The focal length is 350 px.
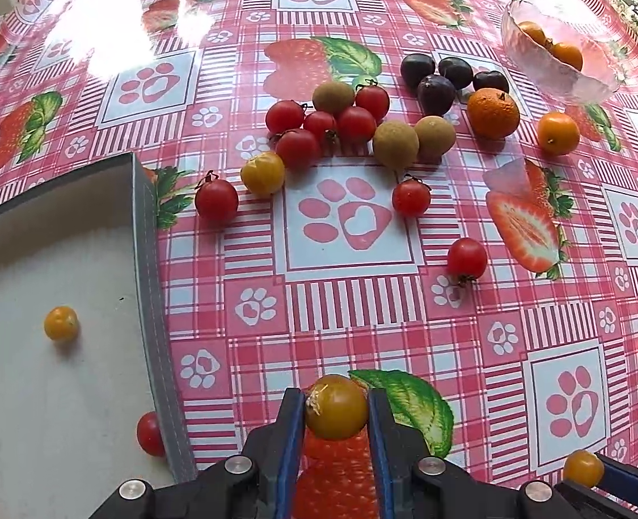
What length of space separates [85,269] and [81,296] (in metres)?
0.02

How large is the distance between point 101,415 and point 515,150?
1.003 ft

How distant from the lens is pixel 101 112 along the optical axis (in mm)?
208

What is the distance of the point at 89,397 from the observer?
0.14 m

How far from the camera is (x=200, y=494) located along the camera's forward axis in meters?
0.06

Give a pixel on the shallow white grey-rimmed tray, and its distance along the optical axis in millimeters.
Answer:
[145,238], 152 millimeters

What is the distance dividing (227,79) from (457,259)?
0.19 meters

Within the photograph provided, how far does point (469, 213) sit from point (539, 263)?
0.05 metres

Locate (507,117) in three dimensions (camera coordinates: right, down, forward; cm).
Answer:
(12.1, -9.8, 19.3)

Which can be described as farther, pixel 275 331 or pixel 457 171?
pixel 457 171

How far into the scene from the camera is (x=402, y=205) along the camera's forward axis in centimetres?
17.9

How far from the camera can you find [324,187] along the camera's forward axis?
193mm

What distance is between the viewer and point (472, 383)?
0.16 meters

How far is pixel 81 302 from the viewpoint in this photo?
0.521 ft

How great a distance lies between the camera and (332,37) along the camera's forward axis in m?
0.24

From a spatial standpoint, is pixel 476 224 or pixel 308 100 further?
pixel 308 100

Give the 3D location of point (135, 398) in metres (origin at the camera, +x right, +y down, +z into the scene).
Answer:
(-0.091, 0.065, 0.145)

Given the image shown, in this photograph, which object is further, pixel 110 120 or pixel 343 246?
pixel 110 120

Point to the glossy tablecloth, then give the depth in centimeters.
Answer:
(151,34), 24.2 centimeters
